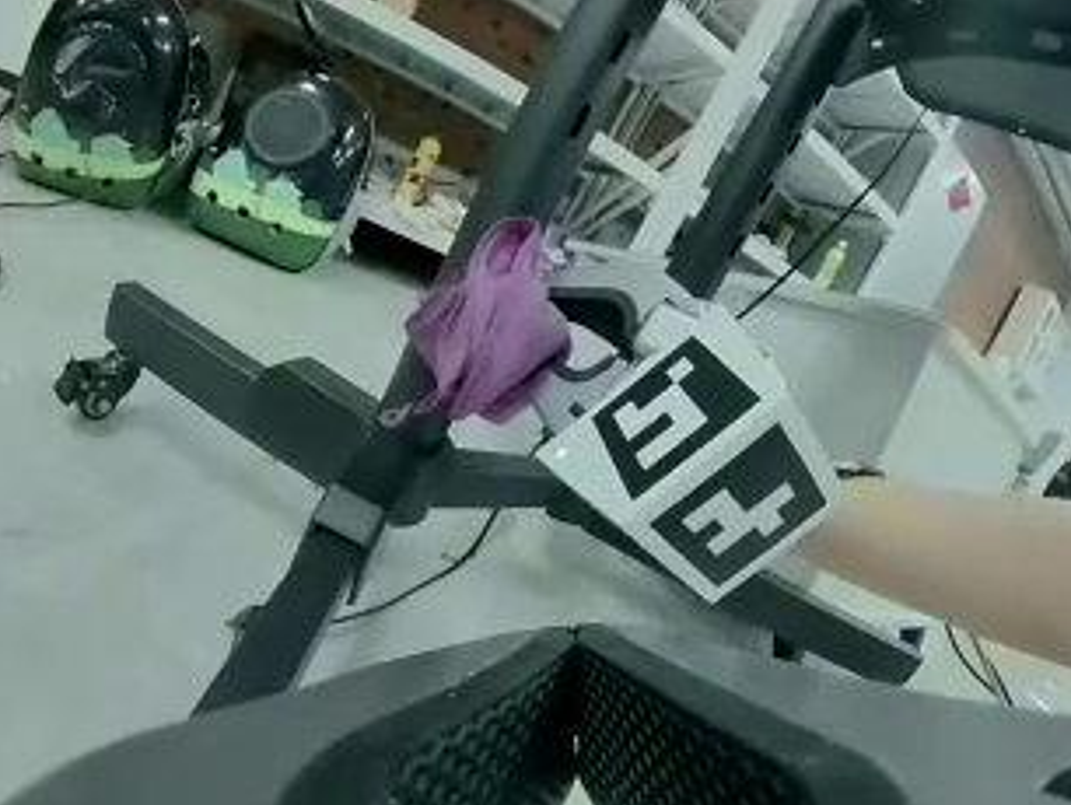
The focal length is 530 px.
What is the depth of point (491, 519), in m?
0.563
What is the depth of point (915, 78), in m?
0.422
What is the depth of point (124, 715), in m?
0.199
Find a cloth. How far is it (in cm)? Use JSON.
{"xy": [477, 313], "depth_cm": 25.8}
